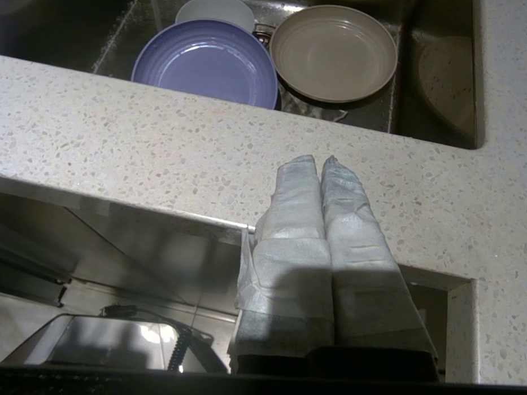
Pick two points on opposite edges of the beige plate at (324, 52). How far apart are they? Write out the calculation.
Actual size ≈ 19.8 cm
Edges: (270, 43), (396, 64)
Size in the image = sqrt((396 - 270)^2 + (64 - 43)^2) = 128 px
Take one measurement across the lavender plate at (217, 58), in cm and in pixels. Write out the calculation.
Actual size ≈ 17.6 cm
Edges: (145, 45), (275, 70)
Size in the image = sqrt((275 - 145)^2 + (70 - 45)^2) = 132 px
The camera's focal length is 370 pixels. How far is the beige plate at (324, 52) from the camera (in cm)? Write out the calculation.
Depth = focal length * actual size / size in the image = 370 * 19.8 / 128 = 57.2 cm
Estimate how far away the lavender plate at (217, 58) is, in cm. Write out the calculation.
Depth = focal length * actual size / size in the image = 370 * 17.6 / 132 = 49.3 cm
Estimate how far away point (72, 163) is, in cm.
25.4
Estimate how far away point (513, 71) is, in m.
0.308
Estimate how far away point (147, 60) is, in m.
0.492
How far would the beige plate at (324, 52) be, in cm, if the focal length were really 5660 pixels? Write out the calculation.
Depth = focal length * actual size / size in the image = 5660 * 19.8 / 128 = 875.5 cm
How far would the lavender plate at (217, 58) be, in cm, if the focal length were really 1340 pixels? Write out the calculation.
Depth = focal length * actual size / size in the image = 1340 * 17.6 / 132 = 178.7 cm
